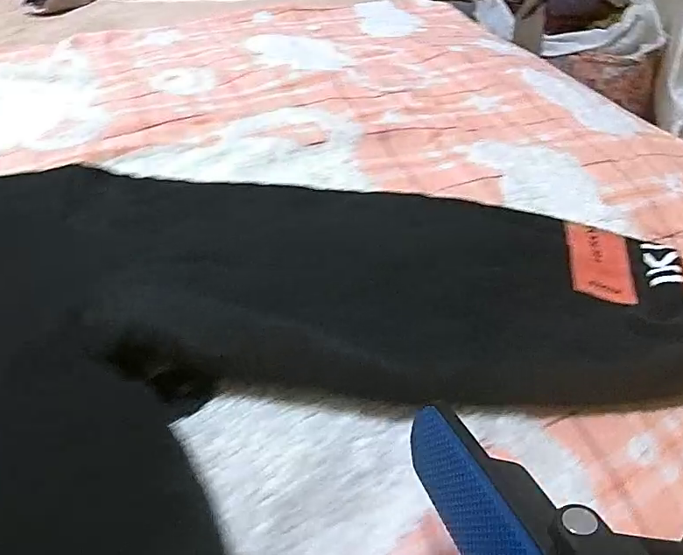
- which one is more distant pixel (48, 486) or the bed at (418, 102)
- the bed at (418, 102)
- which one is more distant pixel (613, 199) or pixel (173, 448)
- pixel (613, 199)
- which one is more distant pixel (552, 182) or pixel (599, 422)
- pixel (552, 182)
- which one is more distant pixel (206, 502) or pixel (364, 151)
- pixel (364, 151)
